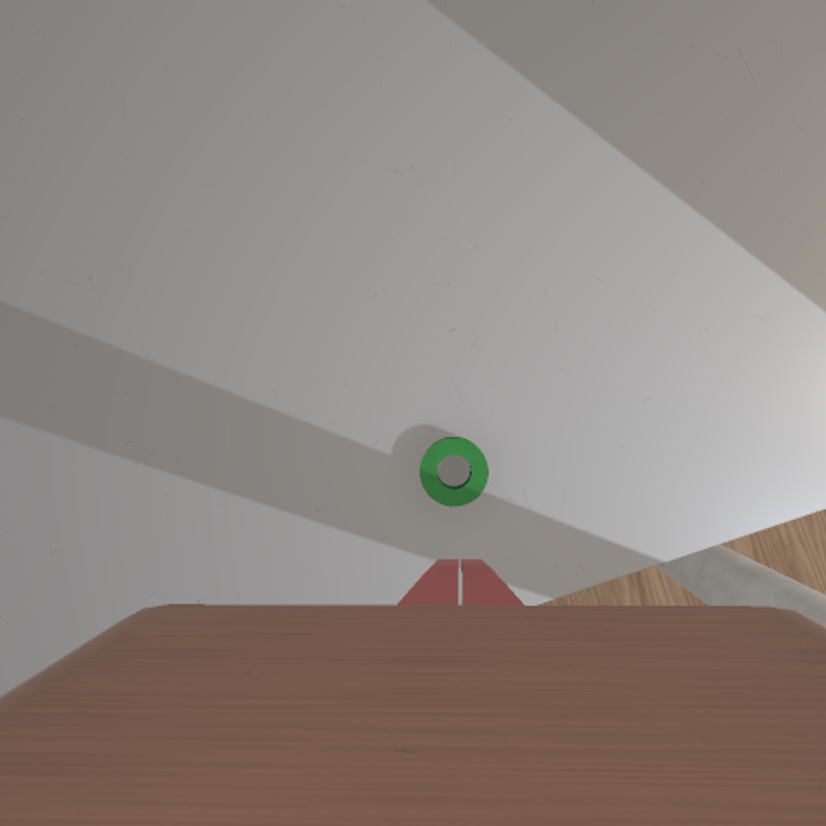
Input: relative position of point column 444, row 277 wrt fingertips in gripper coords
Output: Left by 14 millimeters, up by 183 millimeters, forward by 284 millimeters.
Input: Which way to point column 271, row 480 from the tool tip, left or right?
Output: Left.
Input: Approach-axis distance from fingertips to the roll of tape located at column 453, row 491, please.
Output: 262 millimeters.
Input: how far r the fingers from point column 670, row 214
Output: 430 millimeters.
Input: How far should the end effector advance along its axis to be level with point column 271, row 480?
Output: 278 millimeters.
